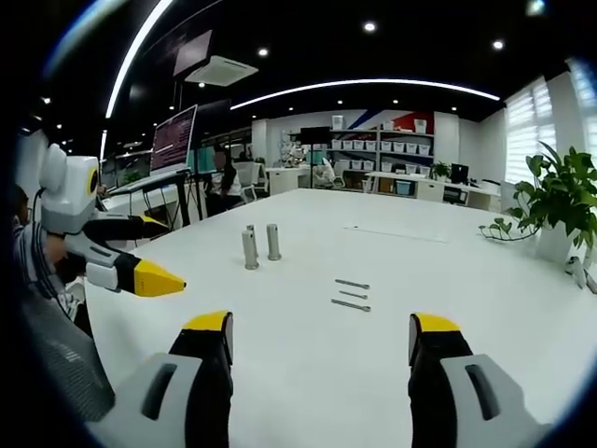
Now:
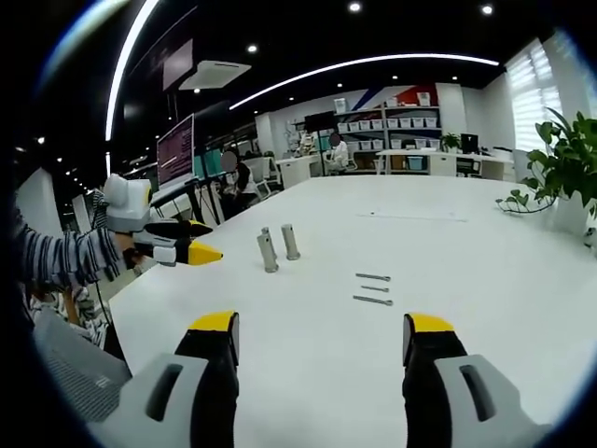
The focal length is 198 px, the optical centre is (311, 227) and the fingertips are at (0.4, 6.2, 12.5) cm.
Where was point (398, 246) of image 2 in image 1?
[379, 259]
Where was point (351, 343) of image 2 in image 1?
[328, 343]
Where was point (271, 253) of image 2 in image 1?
[253, 251]
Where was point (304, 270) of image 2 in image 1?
[284, 271]
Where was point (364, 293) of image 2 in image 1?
[343, 298]
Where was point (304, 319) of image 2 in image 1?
[281, 317]
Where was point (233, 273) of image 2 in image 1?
[213, 266]
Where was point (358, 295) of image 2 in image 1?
[337, 299]
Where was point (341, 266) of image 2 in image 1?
[322, 271]
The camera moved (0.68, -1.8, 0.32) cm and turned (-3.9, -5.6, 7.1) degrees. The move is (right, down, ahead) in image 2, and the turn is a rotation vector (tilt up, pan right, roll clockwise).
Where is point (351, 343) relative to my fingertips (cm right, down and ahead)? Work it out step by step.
In image 1: (328, 343)
Lens distortion: too large to triangulate
Depth ≈ 18.2 cm
Right of the camera ≈ 4.3 cm
Down from the camera ≈ 12.3 cm
Offset = (right, down, depth) − fingertips = (4.3, 12.3, 18.2) − (0.4, 6.2, 12.5) = (3.9, 6.1, 5.7) cm
Would the fingertips close on that exact spot? no
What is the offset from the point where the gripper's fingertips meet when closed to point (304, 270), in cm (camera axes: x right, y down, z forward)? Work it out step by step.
In image 1: (284, 271)
Lens distortion: small
Without the rotation = (284, 271) rotated by (3.9, 5.6, -7.1) degrees = (308, 259)
Parallax in y = 259 − 270 = -11 px
Pixels from centre = 259 − 227 = 32 px
Depth = (focal length × move down − pixels from centre × move ahead) ÷ parallax = (198 × (-1.8) − 32 × 0.32) ÷ (-11) = (-356.4 − 10.24) ÷ (-11) = -366.64 ÷ (-11) = 33.3 cm
Right of the camera = (x − centre x) × depth ÷ focal length = (304 − 311) × 33.3 ÷ 198 = -1.2 cm
Down from the camera = (y − centre y) × depth ÷ focal length = (270 − 227) × 33.3 ÷ 198 = 7.2 cm
Offset = (right, down, depth) − fingertips = (-1.2, 7.2, 33.3) − (0.4, 6.2, 12.5) = (-1.6, 1.0, 20.8) cm
Would the fingertips close on that exact spot? no
